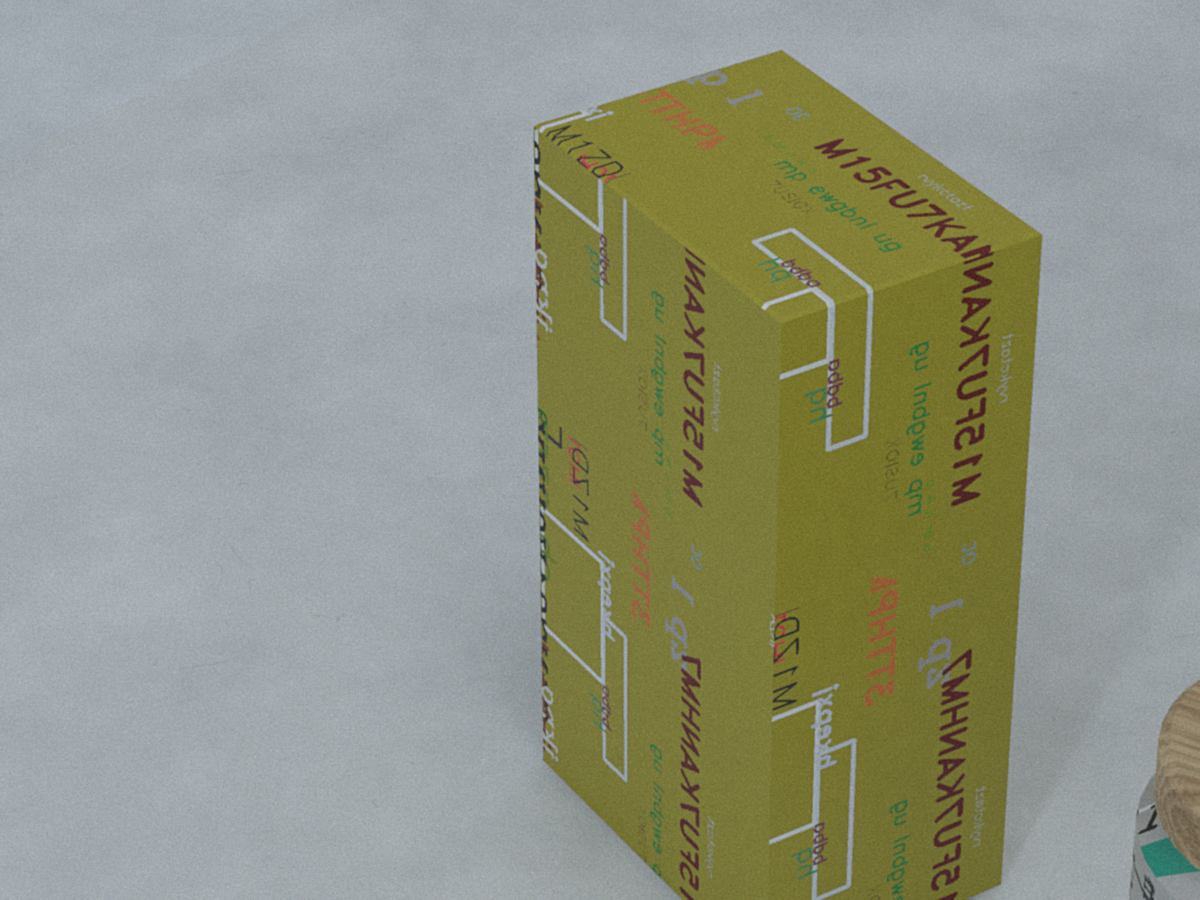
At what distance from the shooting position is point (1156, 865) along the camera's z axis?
28.66 inches

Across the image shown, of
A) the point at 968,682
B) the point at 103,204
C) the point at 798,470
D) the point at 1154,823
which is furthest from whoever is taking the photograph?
the point at 103,204

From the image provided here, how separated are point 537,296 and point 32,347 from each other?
0.26 meters

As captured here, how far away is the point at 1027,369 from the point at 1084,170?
348 millimetres

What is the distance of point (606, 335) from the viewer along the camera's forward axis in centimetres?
83.8

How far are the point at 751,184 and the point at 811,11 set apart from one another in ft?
1.41

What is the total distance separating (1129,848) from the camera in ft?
2.96

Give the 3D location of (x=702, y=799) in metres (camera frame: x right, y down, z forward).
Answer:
(0.022, 0.074, 0.864)

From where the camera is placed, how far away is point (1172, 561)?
99.5cm

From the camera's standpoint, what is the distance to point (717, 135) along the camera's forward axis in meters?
0.83

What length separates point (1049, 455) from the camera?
1.03m

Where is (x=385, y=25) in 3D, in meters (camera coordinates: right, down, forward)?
(-0.065, -0.128, 1.231)

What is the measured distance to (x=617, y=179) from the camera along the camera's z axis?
0.82 meters

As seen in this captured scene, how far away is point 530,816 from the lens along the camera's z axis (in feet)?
3.00

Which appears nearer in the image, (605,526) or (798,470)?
(798,470)

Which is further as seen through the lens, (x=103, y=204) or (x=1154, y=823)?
(x=103, y=204)

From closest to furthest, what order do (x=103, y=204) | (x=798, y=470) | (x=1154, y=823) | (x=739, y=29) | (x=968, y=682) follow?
1. (x=1154, y=823)
2. (x=798, y=470)
3. (x=968, y=682)
4. (x=103, y=204)
5. (x=739, y=29)

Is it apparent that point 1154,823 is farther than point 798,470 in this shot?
No

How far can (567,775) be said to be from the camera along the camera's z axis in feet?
3.02

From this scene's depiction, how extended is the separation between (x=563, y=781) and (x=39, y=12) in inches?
67.82

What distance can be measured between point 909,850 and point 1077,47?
1.349 ft

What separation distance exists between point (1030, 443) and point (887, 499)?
232 millimetres

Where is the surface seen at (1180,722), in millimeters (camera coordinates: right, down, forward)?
(104, 49, 731)
